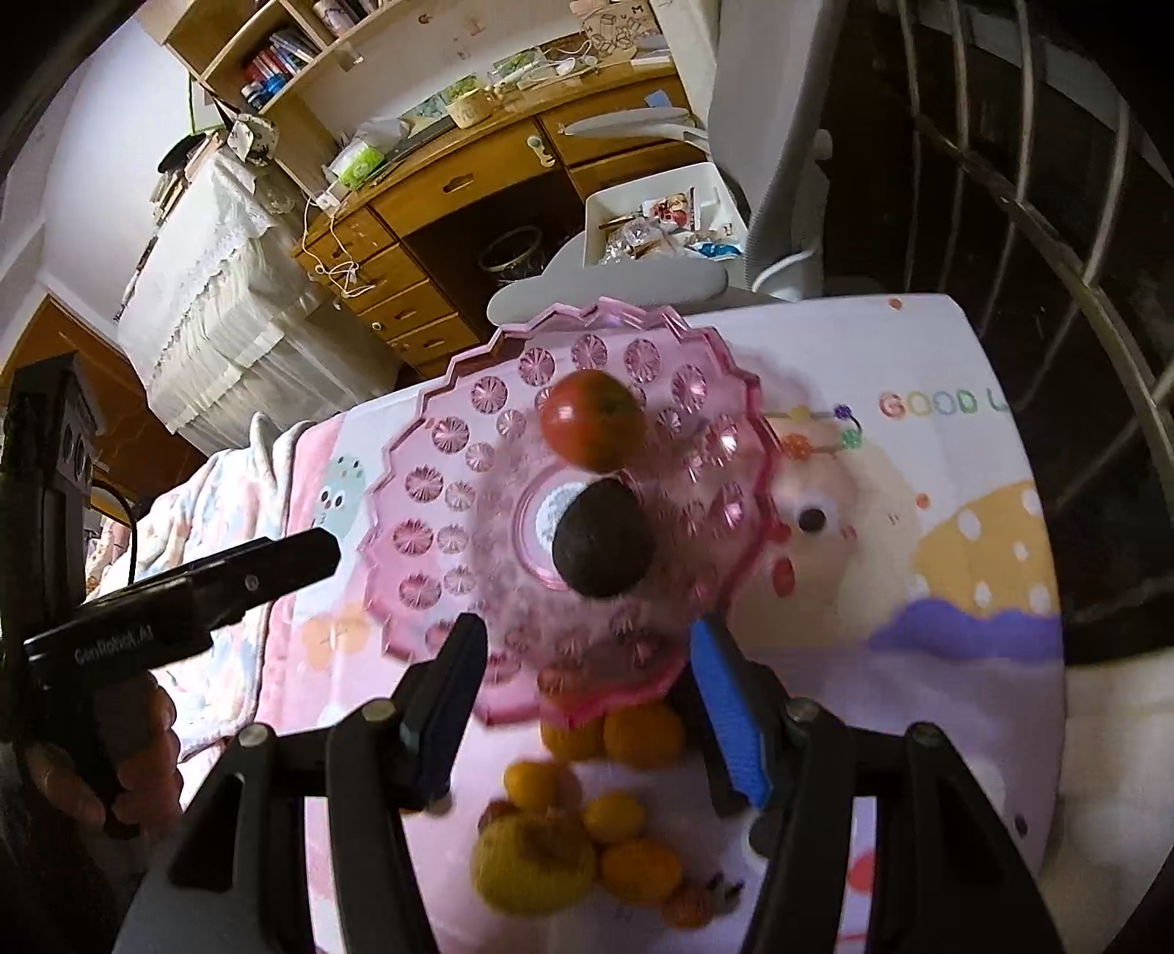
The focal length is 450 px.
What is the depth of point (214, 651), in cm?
67.8
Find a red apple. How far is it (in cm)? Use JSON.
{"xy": [591, 428], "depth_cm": 24.6}
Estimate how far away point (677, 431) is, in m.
0.275
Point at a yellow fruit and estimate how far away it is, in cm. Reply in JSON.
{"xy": [531, 861], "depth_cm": 17.2}
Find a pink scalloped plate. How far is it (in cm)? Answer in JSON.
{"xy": [441, 500], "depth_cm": 33.0}
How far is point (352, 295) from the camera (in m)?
1.154
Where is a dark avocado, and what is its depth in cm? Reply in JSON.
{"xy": [602, 540], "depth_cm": 24.6}
